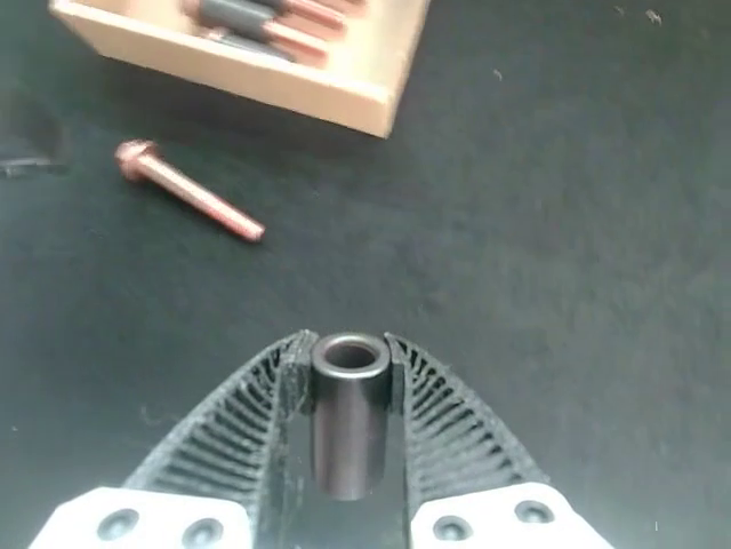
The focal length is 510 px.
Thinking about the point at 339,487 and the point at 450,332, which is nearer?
the point at 339,487

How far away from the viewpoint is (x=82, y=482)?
239 mm

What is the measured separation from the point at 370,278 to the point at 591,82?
15.3 centimetres

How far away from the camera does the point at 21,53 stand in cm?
26.8

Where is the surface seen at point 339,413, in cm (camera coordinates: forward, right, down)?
(12.0, -0.9, 3.2)

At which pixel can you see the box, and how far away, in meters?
[344, 103], 0.238 meters

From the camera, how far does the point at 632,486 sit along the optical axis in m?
0.239

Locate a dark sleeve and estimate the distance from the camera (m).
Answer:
(348, 424), 0.122 m

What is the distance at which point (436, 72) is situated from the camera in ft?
0.879

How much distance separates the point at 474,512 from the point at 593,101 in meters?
0.247

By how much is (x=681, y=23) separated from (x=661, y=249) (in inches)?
4.86

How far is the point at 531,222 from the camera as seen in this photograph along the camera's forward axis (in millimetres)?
257

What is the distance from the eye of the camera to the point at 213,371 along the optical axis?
0.246 m

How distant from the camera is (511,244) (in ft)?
0.836

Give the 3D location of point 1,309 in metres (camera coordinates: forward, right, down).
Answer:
(0.250, -0.182, 0.017)

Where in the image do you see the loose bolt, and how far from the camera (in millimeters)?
(189, 190), 248 millimeters

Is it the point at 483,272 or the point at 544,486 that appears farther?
the point at 483,272

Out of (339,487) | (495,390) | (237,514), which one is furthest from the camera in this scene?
(495,390)

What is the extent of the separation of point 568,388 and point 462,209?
3.92 inches

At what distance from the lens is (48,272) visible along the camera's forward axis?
0.829 ft
